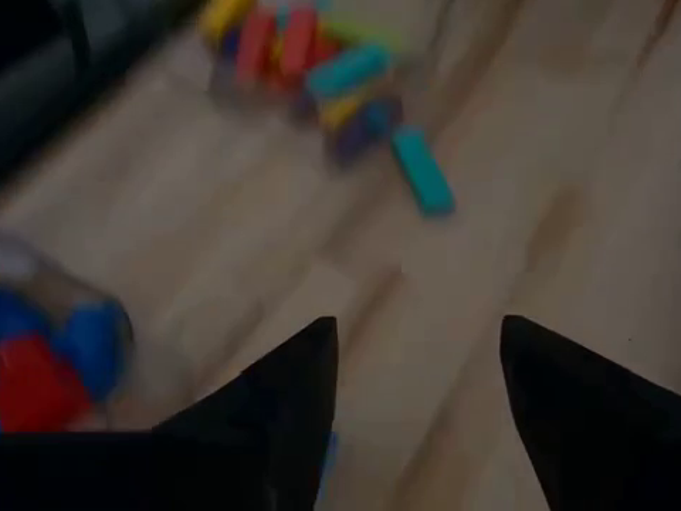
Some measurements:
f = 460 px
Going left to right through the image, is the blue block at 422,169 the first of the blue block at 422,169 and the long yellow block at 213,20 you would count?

no

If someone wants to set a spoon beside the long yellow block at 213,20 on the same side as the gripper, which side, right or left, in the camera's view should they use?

right

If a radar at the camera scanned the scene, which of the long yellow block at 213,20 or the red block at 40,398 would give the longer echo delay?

the long yellow block

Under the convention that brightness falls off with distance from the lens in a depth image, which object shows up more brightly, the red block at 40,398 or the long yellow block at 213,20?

the red block

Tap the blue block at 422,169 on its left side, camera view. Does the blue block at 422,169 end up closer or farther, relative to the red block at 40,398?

farther

